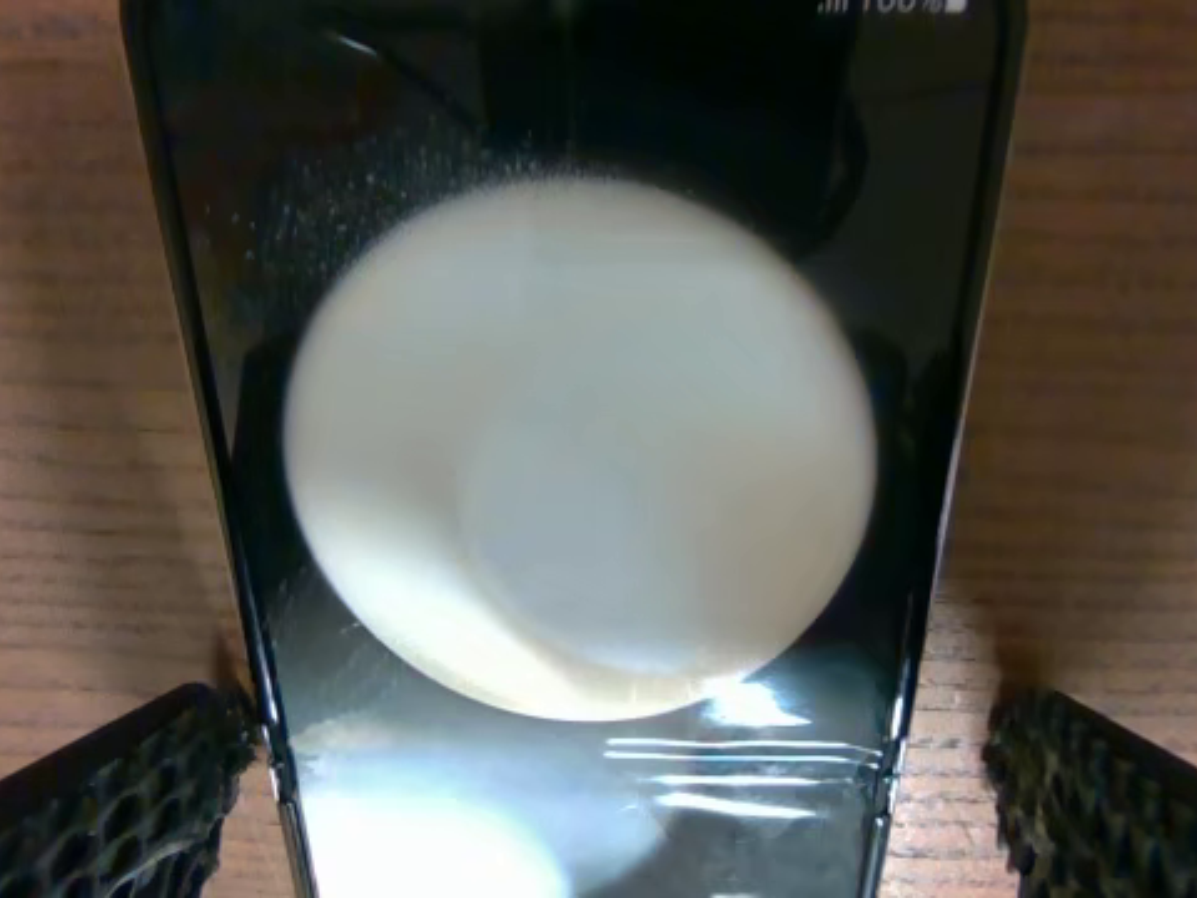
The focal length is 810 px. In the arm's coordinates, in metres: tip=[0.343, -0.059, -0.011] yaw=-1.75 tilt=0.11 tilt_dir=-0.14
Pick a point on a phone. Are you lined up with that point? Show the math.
Phone: pixel (806, 111)
Where the gripper would land: (613, 736)
Error right in the image ≈ 0.015 m
Error up in the image ≈ 0.068 m
Image right, in the arm's axes = (cos(yaw), sin(yaw)) = (cos(-1.75), sin(-1.75)) = (-0.178, -0.984)
Image up, in the arm's axes = (-sin(yaw), cos(yaw)) = (0.984, -0.178)
Move = error right × image right + error up × image up = 0.015 × (-0.178, -0.984) + 0.068 × (0.984, -0.178) = (0.064, -0.027) m
Target = tip + move = (0.343, -0.059) + (0.064, -0.027) = (0.407, -0.086) m
Length of the move = √(0.064² + (-0.027)²) = 0.069 m
Lined up (within 0.02 m)? 0.069 ≥ 0.02, so no
